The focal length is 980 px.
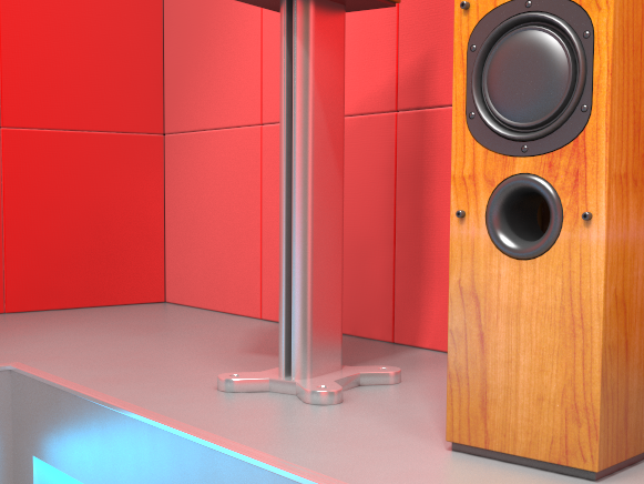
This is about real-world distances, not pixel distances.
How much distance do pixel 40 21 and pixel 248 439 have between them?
1.75 metres

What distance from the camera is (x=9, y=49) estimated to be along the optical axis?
260 centimetres

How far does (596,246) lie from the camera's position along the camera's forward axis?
3.64 ft

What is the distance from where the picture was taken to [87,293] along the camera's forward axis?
9.08 ft

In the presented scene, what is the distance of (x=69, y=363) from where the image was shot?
185cm

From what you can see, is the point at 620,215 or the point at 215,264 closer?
the point at 620,215

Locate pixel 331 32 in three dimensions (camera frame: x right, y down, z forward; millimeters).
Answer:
(15, -341, 1630)

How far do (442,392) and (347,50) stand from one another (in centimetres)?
94

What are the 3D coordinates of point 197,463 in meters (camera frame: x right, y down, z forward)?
(-0.17, 0.29, 1.29)

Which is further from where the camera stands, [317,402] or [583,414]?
[317,402]

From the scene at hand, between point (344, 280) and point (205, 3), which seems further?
point (205, 3)

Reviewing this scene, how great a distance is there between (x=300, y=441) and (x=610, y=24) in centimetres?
63

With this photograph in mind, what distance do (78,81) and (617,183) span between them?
194 centimetres

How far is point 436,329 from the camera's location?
6.73 feet

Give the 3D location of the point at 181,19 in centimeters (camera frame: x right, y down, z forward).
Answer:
(-40, -63, 281)

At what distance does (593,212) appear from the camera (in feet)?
3.64

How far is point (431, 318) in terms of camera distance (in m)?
2.06

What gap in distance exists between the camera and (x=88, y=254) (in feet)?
9.08

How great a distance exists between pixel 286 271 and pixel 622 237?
617 millimetres

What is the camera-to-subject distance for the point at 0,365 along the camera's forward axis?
5.91ft

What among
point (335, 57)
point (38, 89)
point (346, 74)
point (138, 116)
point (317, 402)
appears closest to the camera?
point (317, 402)

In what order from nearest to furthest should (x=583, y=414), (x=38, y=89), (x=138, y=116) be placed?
(x=583, y=414) → (x=38, y=89) → (x=138, y=116)

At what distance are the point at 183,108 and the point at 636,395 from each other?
6.21ft
